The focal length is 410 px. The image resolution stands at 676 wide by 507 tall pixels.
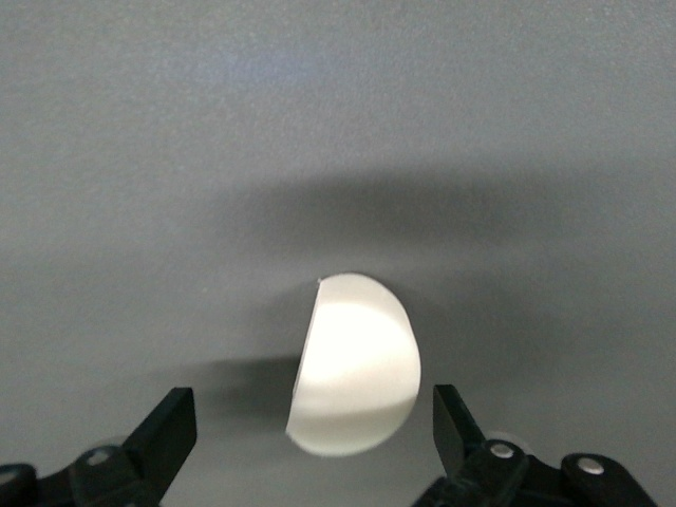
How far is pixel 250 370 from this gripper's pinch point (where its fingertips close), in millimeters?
33

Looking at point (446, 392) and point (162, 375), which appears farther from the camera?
point (162, 375)

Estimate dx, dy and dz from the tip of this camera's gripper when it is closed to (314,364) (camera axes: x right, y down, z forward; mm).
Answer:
(1, -26, -27)

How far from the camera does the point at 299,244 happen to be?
159 mm

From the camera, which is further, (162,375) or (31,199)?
(162,375)

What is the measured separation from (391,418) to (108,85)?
151 mm

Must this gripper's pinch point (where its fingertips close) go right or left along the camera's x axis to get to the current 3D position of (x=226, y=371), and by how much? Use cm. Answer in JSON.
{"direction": "left", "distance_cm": 3.9}

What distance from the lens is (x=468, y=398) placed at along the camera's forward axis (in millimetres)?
181

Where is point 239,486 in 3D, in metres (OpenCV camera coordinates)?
(-0.048, 0.108, 0.193)

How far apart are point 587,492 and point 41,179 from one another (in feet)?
0.632

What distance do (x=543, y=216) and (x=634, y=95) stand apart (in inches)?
2.02

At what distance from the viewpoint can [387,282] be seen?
164 mm

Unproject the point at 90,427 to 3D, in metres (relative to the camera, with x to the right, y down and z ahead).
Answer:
(-0.112, 0.076, 0.181)

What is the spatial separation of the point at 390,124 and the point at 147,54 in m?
0.087

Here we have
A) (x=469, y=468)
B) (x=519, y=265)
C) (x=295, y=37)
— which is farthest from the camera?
(x=519, y=265)

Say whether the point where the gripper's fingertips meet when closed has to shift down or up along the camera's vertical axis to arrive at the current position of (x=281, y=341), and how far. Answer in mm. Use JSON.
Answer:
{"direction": "up", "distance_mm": 27}

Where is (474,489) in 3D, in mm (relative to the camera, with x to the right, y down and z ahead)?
(28, 49, 85)

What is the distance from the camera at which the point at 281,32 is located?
0.137 metres

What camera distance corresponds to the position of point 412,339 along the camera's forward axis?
14.1cm

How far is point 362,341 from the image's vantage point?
137 mm

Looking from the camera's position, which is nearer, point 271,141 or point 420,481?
point 271,141

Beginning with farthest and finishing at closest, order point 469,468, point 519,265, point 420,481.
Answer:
point 420,481 > point 519,265 > point 469,468

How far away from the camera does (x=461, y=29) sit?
13.8 centimetres

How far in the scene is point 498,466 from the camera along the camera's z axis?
0.326 ft

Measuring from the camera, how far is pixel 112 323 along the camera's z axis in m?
0.167

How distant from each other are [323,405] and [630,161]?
144 millimetres

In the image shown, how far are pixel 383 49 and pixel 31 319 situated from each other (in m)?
0.173
